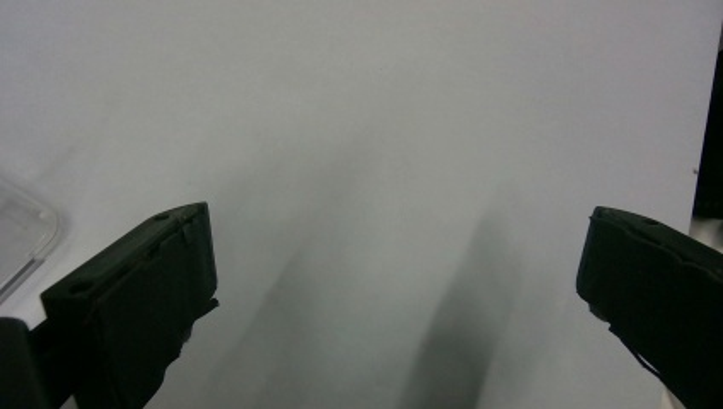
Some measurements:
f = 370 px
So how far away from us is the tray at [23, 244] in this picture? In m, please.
Approximately 0.117 meters
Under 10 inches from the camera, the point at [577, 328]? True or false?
True
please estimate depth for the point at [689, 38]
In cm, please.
Approximately 19.7 centimeters
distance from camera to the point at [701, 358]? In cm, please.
Approximately 6.2 centimeters
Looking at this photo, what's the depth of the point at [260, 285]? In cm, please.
Approximately 12.0 centimeters
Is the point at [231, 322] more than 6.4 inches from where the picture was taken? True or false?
False
